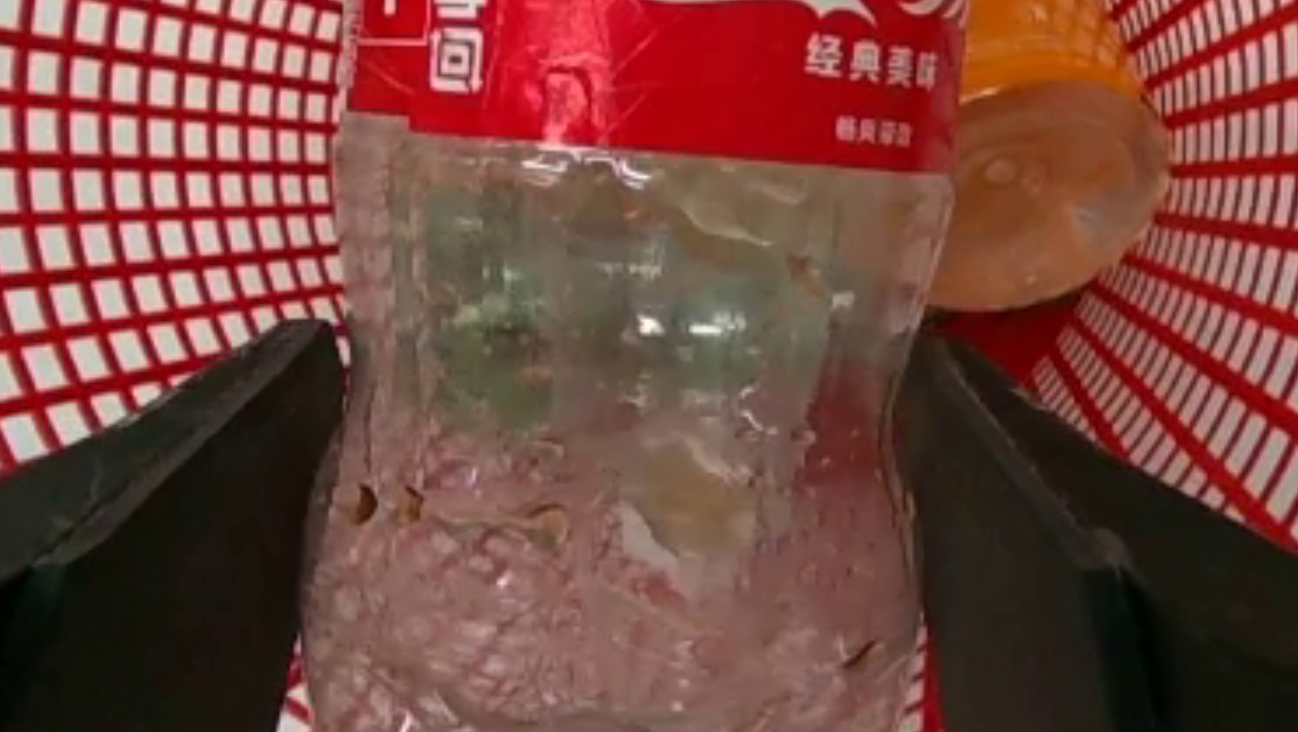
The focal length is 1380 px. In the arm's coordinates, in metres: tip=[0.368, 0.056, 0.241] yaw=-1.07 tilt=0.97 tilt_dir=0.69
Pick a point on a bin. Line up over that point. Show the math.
Bin: pixel (19, 57)
Spot straight below the gripper: (621, 366)
Offset right in the image ≈ -0.136 m
Offset up in the image ≈ 0.051 m
Image right, in the arm's axes = (cos(yaw), sin(yaw)) = (cos(-1.07), sin(-1.07)) = (0.480, -0.877)
Image up, in the arm's axes = (-sin(yaw), cos(yaw)) = (0.877, 0.480)
Move = offset right · image right + offset up · image up = -0.136 · (0.480, -0.877) + 0.051 · (0.877, 0.480) = (-0.021, 0.144) m
Target = tip + move = (0.368, 0.056) + (-0.021, 0.144) = (0.347, 0.200) m
Distance to move = √((-0.021)² + 0.144²) = 0.146 m
Lined up before moving (within 0.02 m)? 0.146 ≥ 0.02, so no
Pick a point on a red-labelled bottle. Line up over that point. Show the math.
Red-labelled bottle: pixel (645, 19)
Spot straight below the gripper: (621, 366)
Offset right in the image ≈ 0.014 m
Offset up in the image ≈ 0.030 m
Image right, in the arm's axes = (cos(yaw), sin(yaw)) = (cos(-1.07), sin(-1.07)) = (0.480, -0.877)
Image up, in the arm's axes = (-sin(yaw), cos(yaw)) = (0.877, 0.480)
Move = offset right · image right + offset up · image up = 0.014 · (0.480, -0.877) + 0.030 · (0.877, 0.480) = (0.033, 0.002) m
Target = tip + move = (0.368, 0.056) + (0.033, 0.002) = (0.401, 0.058) m
Distance to move = √(0.033² + 0.002²) = 0.033 m
Lined up before moving (within 0.02 m)? 0.033 ≥ 0.02, so no
